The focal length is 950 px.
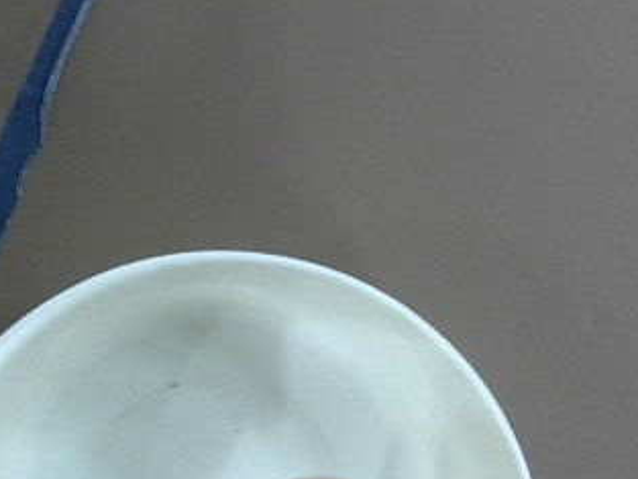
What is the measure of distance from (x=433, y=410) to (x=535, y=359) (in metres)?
0.041

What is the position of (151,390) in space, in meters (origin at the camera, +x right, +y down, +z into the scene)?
(-0.038, 0.034, 0.215)

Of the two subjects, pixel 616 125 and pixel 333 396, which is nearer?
pixel 333 396

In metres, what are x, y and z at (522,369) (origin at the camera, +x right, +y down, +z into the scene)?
(0.049, 0.031, 0.236)

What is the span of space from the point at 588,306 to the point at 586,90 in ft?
0.175

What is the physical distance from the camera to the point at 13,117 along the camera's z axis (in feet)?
0.710

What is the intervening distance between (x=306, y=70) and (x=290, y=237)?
41 mm

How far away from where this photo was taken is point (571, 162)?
0.238m

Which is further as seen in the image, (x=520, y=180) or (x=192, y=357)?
(x=520, y=180)

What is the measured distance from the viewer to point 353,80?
0.752 ft

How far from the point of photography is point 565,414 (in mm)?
238

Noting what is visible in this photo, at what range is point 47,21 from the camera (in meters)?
0.217

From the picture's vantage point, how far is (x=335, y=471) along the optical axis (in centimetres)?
22.3

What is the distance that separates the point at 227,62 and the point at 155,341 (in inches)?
2.68

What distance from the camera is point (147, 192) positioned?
222 mm

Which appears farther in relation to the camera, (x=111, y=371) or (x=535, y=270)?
(x=535, y=270)

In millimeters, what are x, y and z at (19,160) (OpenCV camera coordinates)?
(-70, -18, 217)

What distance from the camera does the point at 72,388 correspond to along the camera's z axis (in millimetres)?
208

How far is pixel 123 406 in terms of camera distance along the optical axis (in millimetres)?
214

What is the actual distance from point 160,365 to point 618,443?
0.373 feet

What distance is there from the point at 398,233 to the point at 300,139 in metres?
0.033
